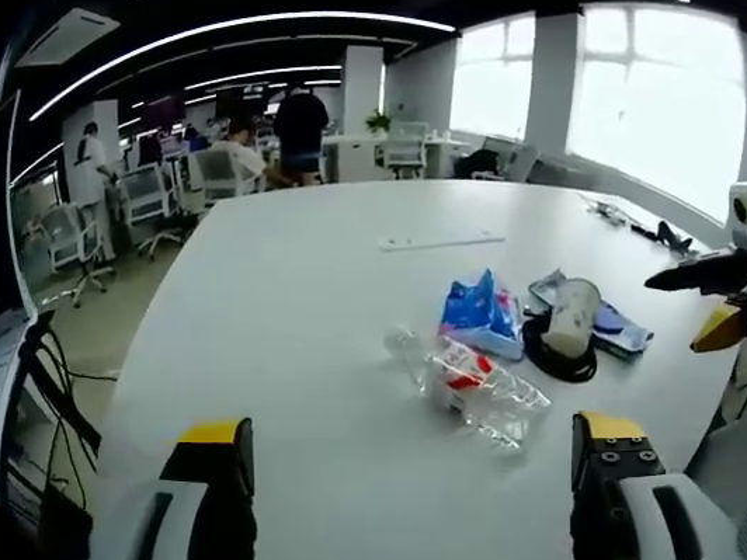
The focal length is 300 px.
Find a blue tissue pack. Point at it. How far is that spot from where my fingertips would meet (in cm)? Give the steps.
Where the fingertips would meet: at (397, 409), depth ≈ 12.4 cm
Blue tissue pack: at (480, 313), depth ≈ 37.3 cm
Forward = object depth − fingertip depth = 37.3 − 12.4 = 24.9 cm
Right of the fingertips ≈ 10.2 cm
Down from the fingertips ≈ -2.6 cm
Straight-line distance = √(forward² + right² + down²) = √(24.9² + 10.2² + (-2.6)²) = 27.0 cm
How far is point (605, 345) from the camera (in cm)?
34.4
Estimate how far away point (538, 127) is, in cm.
262.3
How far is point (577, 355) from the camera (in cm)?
31.5
